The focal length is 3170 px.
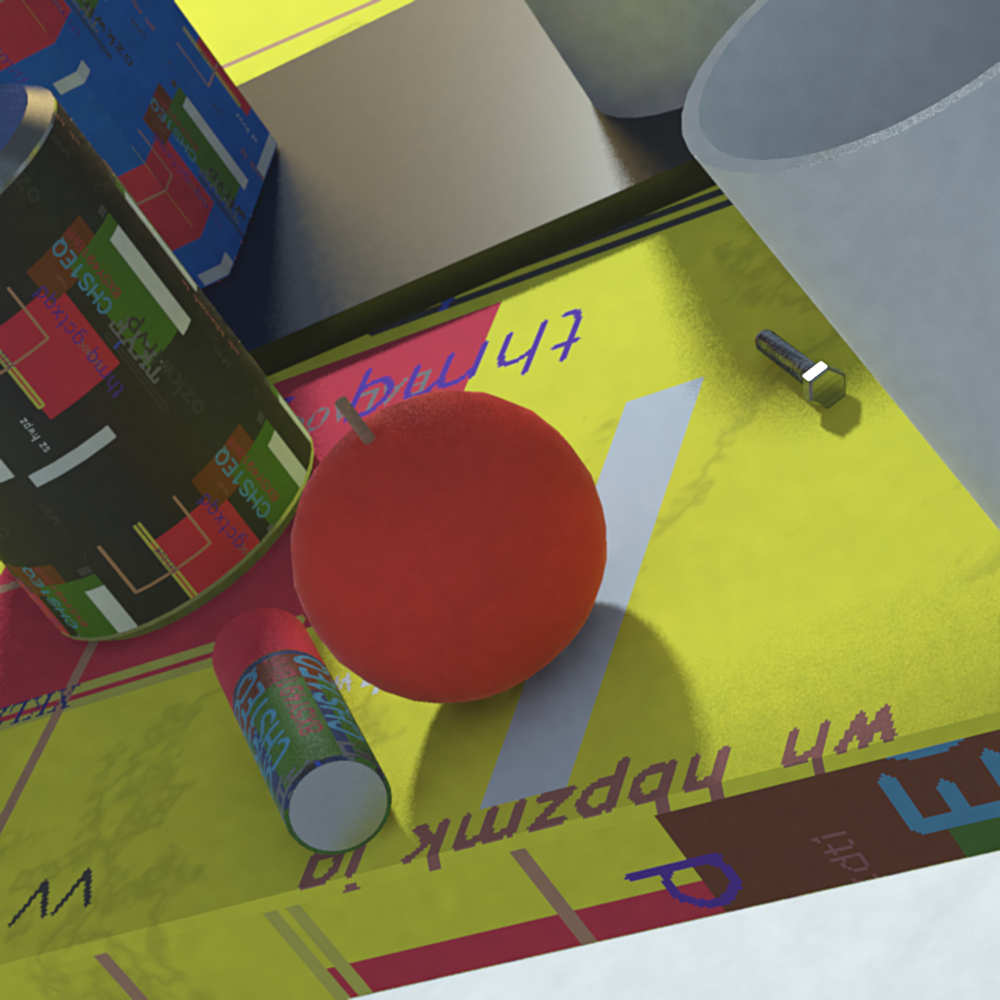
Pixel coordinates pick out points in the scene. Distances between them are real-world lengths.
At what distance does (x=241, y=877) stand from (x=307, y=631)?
0.205 ft

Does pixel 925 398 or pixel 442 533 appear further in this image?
pixel 442 533

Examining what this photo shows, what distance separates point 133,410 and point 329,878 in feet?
0.446

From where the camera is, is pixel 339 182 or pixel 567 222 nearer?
pixel 567 222

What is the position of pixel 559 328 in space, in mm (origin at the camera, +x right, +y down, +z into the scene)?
(14, -39, 720)

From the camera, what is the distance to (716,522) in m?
0.619

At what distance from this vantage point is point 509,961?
0.597 meters

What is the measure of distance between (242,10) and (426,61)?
164mm

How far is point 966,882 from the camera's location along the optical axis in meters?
1.915

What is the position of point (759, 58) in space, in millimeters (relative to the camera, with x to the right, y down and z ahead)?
(42, -71, 508)

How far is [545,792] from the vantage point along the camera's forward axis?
0.581 meters

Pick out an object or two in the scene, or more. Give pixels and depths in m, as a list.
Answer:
- bolt [812,375]: 0.625 m

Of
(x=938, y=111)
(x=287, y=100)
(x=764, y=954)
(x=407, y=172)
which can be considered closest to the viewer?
(x=938, y=111)

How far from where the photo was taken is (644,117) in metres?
0.760

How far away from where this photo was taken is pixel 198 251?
0.823 meters

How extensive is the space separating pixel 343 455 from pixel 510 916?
92mm

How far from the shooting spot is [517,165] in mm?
780

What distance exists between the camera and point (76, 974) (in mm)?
635
